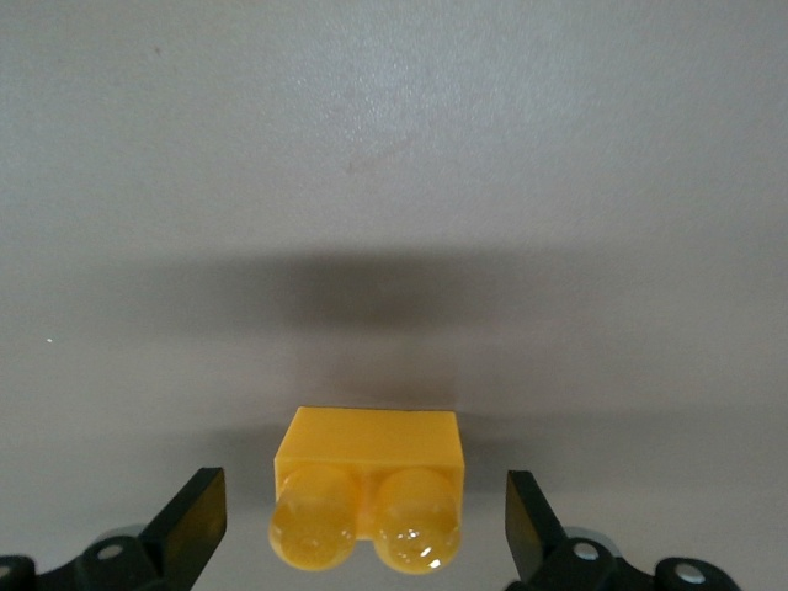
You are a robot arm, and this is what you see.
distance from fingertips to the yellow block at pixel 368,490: 13 mm.
